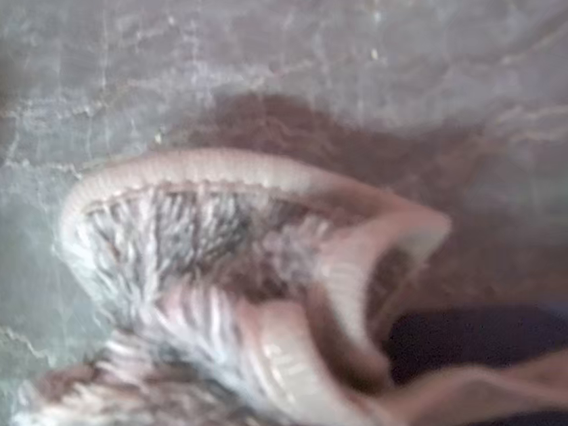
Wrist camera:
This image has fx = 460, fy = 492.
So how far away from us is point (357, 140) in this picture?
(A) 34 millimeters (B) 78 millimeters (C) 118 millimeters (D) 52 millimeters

C

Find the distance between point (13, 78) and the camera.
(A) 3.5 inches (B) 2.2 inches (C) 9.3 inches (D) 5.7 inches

D

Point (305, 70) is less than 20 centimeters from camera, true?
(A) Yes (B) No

A

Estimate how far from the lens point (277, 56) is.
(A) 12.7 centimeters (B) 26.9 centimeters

A

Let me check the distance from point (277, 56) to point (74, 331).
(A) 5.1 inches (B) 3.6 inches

B

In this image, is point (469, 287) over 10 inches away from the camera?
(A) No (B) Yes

A

